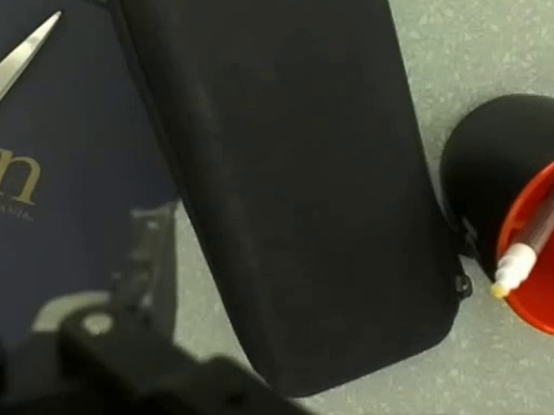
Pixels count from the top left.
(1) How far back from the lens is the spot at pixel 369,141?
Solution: 31.4 centimeters
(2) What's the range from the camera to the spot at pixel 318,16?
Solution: 28.9 centimeters
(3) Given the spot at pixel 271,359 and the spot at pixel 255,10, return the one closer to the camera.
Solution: the spot at pixel 255,10
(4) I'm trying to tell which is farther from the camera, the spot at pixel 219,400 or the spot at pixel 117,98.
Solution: the spot at pixel 117,98
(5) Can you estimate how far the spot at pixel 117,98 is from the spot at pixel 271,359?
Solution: 12.9 centimeters
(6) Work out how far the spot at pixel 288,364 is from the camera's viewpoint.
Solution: 34.2 centimeters
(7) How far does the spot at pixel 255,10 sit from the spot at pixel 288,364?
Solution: 15.1 centimeters
